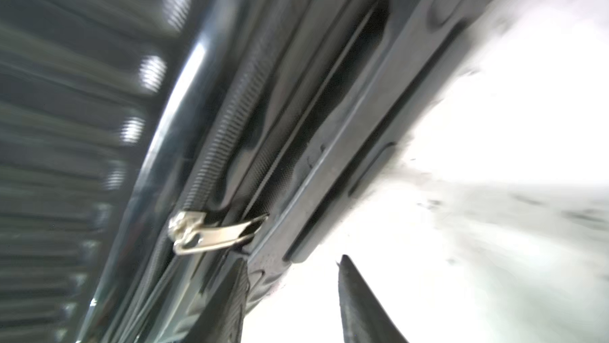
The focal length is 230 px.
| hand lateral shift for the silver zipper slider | Left 4.0 cm. |
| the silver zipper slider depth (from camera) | 9.8 cm. |
